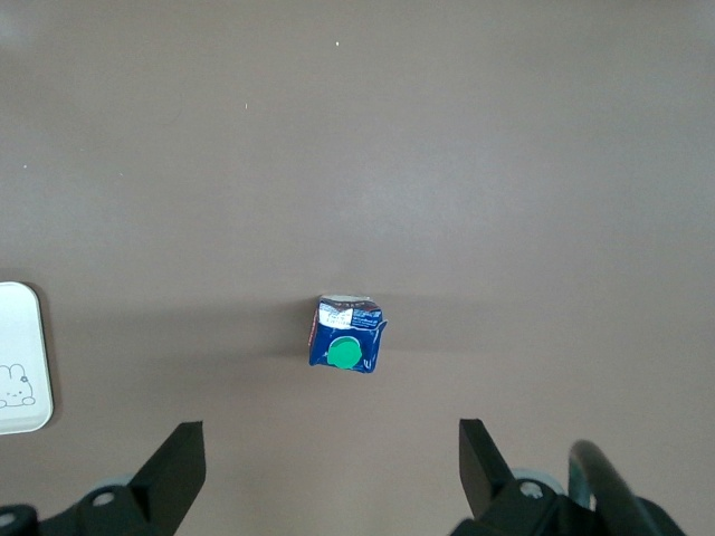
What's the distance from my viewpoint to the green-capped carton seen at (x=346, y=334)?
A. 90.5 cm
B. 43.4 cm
B.
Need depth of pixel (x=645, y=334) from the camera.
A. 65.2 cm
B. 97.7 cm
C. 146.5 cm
A.
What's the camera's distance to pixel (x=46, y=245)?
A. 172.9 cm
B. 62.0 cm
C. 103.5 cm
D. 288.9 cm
B.
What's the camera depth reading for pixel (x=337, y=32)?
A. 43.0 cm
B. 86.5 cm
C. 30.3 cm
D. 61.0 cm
D.
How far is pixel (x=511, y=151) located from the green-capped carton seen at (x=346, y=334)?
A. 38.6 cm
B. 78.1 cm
A.
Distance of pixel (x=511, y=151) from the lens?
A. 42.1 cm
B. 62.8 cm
B.
